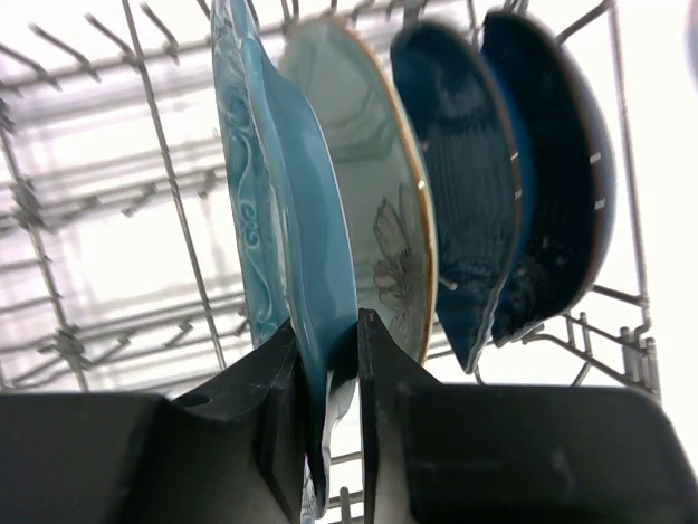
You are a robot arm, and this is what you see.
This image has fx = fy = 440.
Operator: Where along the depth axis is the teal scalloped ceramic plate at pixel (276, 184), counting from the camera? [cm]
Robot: 11.1 cm.
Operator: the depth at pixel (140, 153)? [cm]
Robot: 33.3 cm.
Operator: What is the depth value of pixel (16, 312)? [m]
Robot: 0.341 m.
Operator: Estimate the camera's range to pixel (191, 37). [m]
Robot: 0.323 m.
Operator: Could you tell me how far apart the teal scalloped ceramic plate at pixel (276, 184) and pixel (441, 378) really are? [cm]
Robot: 31.2 cm.
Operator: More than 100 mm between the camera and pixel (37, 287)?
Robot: Yes.
